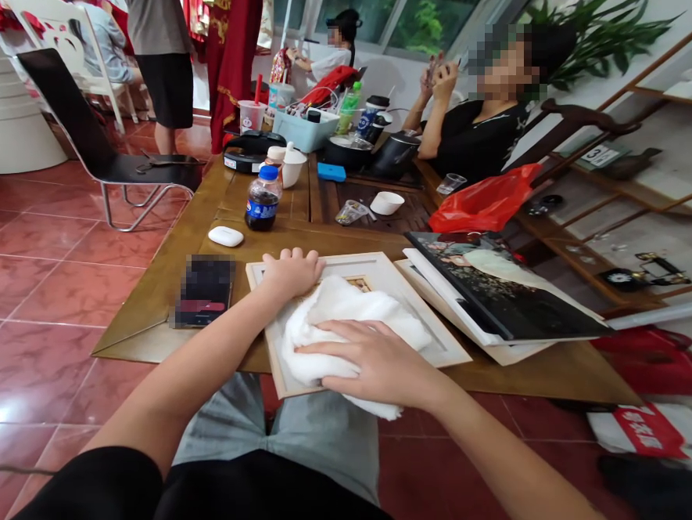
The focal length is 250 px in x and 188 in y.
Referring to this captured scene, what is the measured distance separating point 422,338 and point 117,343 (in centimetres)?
40.0

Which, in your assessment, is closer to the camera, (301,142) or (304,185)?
(304,185)

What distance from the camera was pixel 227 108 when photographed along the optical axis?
4.760ft

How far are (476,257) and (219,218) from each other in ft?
1.711

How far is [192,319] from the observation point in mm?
295

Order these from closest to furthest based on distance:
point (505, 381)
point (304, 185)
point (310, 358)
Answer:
1. point (310, 358)
2. point (505, 381)
3. point (304, 185)

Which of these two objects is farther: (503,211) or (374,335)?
(503,211)

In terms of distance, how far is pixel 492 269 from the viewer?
550mm

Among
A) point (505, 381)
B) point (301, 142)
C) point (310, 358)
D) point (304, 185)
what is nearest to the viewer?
point (310, 358)

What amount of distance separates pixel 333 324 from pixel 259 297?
0.099 m

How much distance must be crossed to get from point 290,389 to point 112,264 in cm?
134.6

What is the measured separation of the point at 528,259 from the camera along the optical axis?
1716 millimetres

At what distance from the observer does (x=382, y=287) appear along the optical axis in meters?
0.446

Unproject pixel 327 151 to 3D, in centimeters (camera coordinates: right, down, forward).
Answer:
(-7.2, -50.3, 93.8)

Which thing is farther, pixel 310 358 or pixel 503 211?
pixel 503 211

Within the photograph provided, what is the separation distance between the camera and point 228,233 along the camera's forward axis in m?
0.427

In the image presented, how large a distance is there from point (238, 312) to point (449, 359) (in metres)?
0.288

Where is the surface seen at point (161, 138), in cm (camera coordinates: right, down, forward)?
(-114.8, -103.9, 140.6)

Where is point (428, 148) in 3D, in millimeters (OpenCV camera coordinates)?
(299, -573, 1163)

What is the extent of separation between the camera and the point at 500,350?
0.438 m

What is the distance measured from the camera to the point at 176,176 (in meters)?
1.198

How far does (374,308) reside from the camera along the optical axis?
0.379 meters

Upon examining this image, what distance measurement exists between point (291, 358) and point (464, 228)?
2.320 feet
